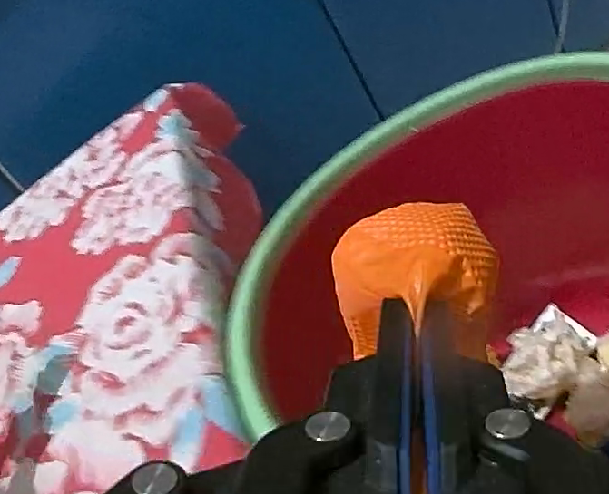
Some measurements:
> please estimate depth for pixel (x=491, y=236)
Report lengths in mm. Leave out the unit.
354
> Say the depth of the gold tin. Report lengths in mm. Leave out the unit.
Not in view
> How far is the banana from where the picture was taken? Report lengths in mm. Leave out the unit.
No banana visible
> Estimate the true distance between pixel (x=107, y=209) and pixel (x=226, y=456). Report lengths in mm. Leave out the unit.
229
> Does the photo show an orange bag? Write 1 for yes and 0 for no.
1
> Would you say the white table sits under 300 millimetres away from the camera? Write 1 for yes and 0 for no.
Can't see any white table
